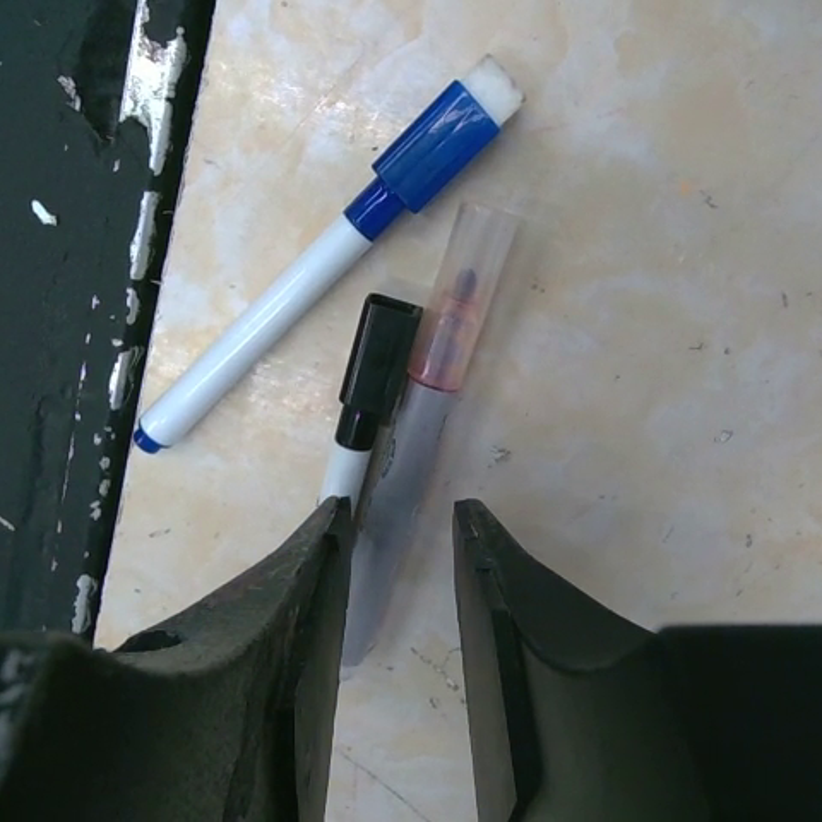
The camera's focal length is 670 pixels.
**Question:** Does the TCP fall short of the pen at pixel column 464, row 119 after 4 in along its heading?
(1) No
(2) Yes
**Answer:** 1

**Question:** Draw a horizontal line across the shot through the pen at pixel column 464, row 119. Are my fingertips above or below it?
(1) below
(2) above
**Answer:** 1

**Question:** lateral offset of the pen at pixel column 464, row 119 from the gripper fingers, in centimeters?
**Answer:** right by 1.2 cm

